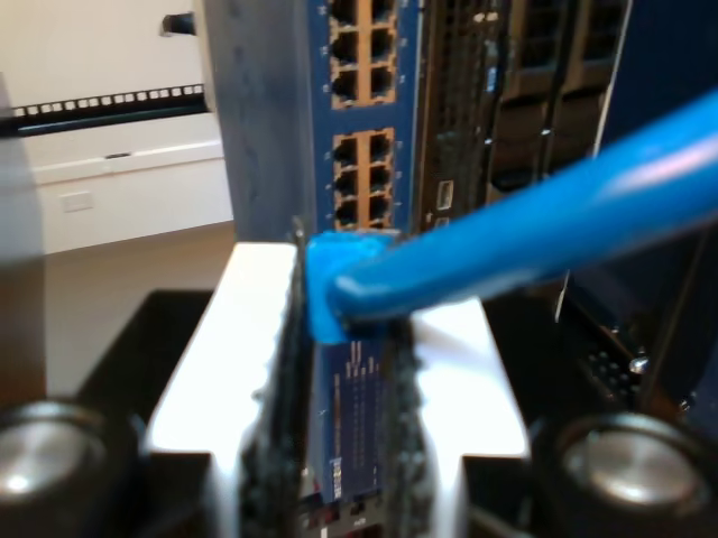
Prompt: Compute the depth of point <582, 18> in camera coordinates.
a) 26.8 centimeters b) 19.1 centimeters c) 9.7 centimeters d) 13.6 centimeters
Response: a

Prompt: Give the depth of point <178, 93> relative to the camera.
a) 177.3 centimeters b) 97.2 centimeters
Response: b

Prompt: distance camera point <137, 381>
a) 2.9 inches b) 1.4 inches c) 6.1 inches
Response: a

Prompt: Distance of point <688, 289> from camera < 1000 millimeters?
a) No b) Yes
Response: b

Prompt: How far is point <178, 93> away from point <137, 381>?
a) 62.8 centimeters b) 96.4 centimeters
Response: b

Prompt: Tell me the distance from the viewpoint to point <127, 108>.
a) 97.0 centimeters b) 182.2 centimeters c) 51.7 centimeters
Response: a

